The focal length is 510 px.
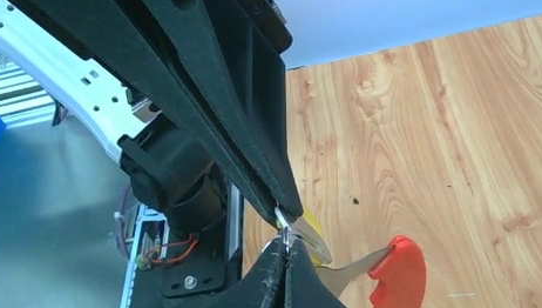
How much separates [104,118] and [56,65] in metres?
0.06

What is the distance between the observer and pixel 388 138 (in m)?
0.60

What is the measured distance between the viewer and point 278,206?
173 millimetres

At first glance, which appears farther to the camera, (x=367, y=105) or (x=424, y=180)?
(x=367, y=105)

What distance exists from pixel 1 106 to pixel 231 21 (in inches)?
31.82

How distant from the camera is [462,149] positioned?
1.820 feet

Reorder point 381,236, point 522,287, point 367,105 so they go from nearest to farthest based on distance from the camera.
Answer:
point 522,287, point 381,236, point 367,105

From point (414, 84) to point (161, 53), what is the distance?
533 mm

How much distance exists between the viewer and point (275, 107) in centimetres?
20.7

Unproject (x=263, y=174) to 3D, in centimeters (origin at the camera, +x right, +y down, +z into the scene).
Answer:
(-0.2, 0.7, 17.2)

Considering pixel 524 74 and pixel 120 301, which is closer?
pixel 120 301

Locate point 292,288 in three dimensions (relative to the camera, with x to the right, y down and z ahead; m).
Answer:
(0.005, 0.027, 0.100)

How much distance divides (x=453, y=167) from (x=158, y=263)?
1.118ft

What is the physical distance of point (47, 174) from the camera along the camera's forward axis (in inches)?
28.70

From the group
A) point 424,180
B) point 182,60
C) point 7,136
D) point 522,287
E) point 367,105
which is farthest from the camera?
point 7,136

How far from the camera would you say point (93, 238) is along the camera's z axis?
620mm

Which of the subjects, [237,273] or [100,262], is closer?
[237,273]

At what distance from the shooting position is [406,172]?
55.6cm

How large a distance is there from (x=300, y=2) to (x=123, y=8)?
0.61m

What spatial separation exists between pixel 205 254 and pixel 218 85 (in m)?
0.40

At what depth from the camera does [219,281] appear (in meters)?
0.52

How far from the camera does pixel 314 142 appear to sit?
2.057 feet

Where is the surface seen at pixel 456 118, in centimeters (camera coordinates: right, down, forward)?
(22.2, -4.2, 59.0)
